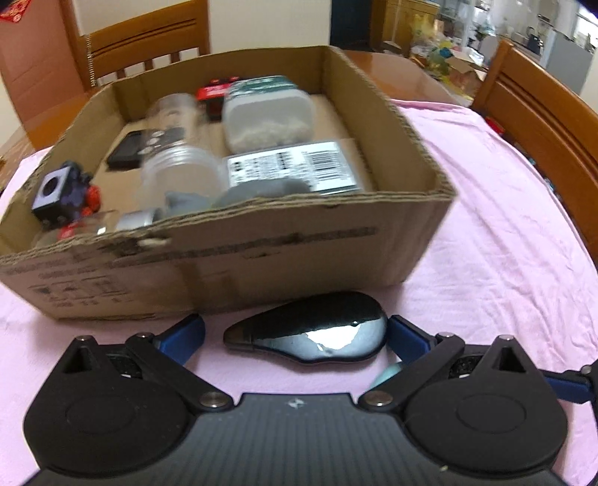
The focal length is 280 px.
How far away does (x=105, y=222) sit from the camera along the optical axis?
0.122 metres

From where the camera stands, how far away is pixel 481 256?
17.3 cm

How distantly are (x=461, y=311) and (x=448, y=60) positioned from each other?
3284 mm

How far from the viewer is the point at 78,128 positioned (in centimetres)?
17.6

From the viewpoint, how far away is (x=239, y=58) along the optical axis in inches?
9.31

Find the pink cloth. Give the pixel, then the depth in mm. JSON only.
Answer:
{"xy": [505, 262], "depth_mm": 168}

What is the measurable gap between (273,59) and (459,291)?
27.7 cm

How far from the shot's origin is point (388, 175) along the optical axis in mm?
162

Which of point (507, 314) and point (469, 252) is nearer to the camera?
point (507, 314)

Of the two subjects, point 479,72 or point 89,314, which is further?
point 479,72

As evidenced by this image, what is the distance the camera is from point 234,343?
0.440 feet

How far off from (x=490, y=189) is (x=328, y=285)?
0.196 meters

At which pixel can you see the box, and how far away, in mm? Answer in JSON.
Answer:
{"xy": [224, 258], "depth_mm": 107}

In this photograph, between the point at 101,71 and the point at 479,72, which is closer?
the point at 101,71

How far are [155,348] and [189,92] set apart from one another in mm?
280

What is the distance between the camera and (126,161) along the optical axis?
7.90 inches

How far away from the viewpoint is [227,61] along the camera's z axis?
9.34 inches

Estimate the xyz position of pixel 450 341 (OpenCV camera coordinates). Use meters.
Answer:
(0.058, 0.033, 0.088)

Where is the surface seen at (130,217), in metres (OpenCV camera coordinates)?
(-0.084, -0.018, 0.123)
